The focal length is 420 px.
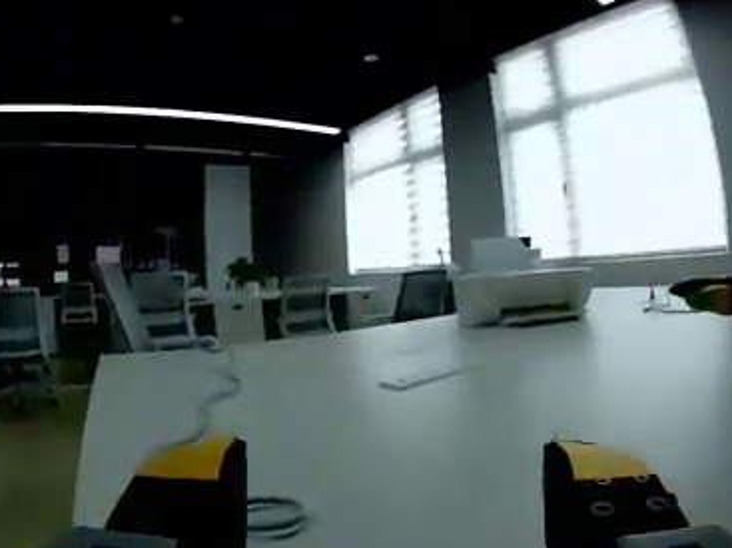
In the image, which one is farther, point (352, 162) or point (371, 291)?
point (352, 162)

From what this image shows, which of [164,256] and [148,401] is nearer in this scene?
[148,401]

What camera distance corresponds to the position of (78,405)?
8.420 ft

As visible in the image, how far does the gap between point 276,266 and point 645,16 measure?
205.90 inches

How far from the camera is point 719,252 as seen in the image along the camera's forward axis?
5.946ft

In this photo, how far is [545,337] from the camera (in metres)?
0.922

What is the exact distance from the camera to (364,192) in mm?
4676

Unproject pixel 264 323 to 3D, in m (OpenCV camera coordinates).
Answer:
(-0.873, 0.431, 3.517)

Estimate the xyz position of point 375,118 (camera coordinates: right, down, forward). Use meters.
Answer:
(0.100, -1.709, 4.400)

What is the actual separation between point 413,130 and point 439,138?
0.402 m

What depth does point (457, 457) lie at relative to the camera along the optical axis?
366mm

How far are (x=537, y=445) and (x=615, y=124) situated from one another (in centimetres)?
273.4

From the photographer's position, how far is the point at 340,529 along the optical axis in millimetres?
259

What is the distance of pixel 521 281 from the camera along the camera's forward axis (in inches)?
46.93

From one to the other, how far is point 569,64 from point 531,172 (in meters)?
0.891

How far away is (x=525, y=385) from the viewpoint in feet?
1.871

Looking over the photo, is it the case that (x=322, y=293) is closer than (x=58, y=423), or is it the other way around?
(x=58, y=423)

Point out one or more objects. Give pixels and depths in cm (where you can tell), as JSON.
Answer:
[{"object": "white counter", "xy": [479, 431], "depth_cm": 42.6}, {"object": "windows", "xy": [609, 160]}, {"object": "coiled white cable", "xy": [262, 519]}, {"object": "white printer", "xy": [521, 289], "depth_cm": 119.3}]
